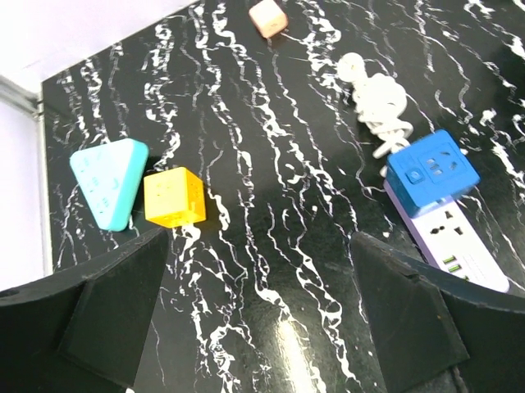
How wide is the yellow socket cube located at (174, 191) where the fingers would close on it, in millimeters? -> 77 millimeters
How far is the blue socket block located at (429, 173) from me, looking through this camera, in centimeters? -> 29.2 centimeters
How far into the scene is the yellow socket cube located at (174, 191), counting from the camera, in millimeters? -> 400 millimeters
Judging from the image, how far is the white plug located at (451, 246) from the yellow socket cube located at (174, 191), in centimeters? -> 31.9 centimeters
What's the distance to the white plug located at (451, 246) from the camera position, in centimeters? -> 32.6 centimeters
